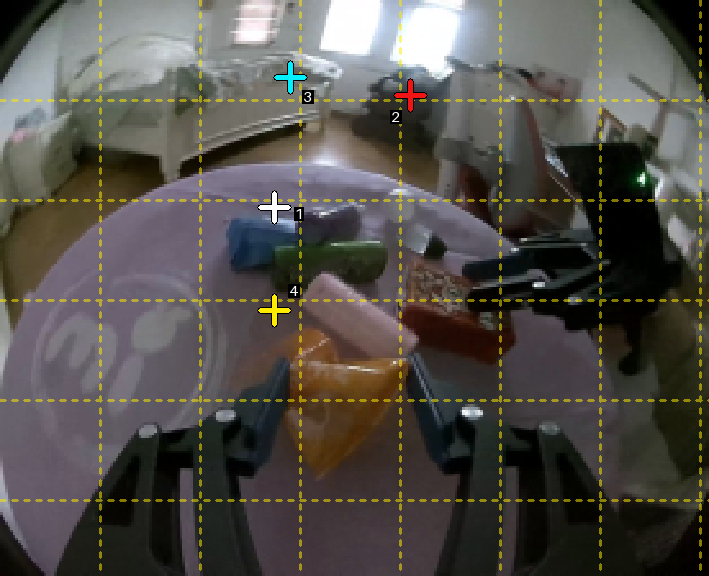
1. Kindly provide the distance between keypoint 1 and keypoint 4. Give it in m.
roughly 0.127 m
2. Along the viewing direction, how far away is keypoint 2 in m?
roughly 2.106 m
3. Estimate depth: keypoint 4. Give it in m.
roughly 0.176 m
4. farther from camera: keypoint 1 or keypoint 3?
keypoint 3
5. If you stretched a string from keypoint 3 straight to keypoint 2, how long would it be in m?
roughly 1.236 m
